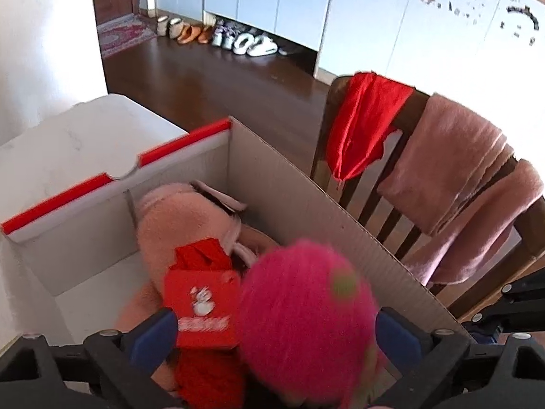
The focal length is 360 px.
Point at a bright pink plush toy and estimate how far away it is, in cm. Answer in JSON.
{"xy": [305, 315], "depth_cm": 15.2}
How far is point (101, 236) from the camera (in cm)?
26.6
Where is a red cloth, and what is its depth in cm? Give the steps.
Position in the image: (361, 121)
Endpoints: (335, 114), (385, 139)
Size in the image = sqrt((385 - 335)**2 + (139 - 114)**2) = 56 px
Real size ~ 9.4 cm
Distance from the camera = focal length * real size / size in the image = 360 * 9.4 / 56 = 60.4 cm
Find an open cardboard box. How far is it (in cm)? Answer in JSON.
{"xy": [115, 182], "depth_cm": 24.0}
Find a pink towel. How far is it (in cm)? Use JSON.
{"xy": [455, 177], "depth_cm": 51.8}
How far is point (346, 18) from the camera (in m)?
1.590
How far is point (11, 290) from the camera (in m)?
0.166
